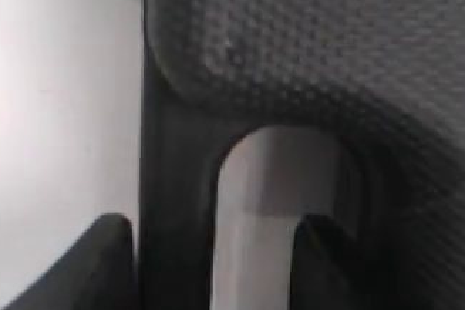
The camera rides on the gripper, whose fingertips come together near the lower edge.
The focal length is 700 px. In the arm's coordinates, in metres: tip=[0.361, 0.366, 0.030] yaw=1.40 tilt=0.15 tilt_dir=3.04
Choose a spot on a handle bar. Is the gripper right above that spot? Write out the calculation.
Handle bar: pixel (174, 278)
Where the gripper would land: (214, 303)
Error right in the image ~ -0.007 m
Error up in the image ~ 0.007 m
Image right, in the arm's axes = (cos(yaw), sin(yaw)) = (cos(1.40), sin(1.40)) = (0.170, 0.985)
Image up, in the arm's axes = (-sin(yaw), cos(yaw)) = (-0.985, 0.170)
Move = error right * image right + error up * image up = -0.007 * (0.170, 0.985) + 0.007 * (-0.985, 0.170) = (-0.008, -0.006) m
New position = tip + move = (0.361, 0.366) + (-0.008, -0.006) = (0.353, 0.360) m
Length of the move = sqrt((-0.008)**2 + (-0.006)**2) = 0.010 m
Lined up (within 0.02 m)? 0.010 < 0.02, so yes
